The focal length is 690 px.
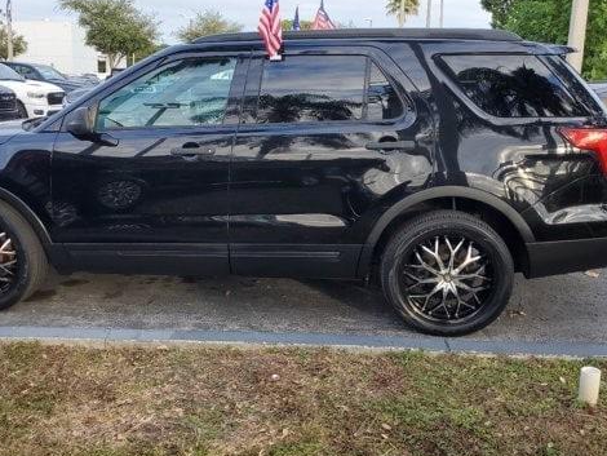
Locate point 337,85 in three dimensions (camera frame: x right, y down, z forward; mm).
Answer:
(207, -860, 4136)

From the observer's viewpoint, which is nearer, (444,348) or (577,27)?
(444,348)

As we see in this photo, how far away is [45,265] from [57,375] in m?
1.15

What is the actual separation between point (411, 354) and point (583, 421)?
93cm

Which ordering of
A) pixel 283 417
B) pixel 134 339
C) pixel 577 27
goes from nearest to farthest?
pixel 283 417, pixel 134 339, pixel 577 27

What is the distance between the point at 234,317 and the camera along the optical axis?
453cm

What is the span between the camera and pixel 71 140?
13.7ft

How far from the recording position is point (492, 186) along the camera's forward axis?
13.3 feet

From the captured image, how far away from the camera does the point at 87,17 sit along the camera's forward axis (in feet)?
151

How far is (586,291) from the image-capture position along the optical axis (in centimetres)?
527

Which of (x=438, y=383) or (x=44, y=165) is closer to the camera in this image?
(x=438, y=383)

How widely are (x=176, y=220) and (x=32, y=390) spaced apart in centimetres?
132

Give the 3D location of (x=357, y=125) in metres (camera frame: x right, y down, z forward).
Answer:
(0.32, -0.61, 4.07)

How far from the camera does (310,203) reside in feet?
13.5

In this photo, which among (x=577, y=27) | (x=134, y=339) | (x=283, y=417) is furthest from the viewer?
(x=577, y=27)

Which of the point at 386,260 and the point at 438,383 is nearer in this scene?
the point at 438,383

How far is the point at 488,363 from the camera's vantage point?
12.3ft

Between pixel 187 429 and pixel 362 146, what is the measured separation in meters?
1.89

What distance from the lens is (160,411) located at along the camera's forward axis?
321cm

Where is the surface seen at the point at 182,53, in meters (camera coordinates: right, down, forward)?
(-0.75, -1.08, 4.21)

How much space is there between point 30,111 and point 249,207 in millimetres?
14242

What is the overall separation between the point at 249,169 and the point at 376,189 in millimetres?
762

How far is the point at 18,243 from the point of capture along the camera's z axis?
4289 millimetres
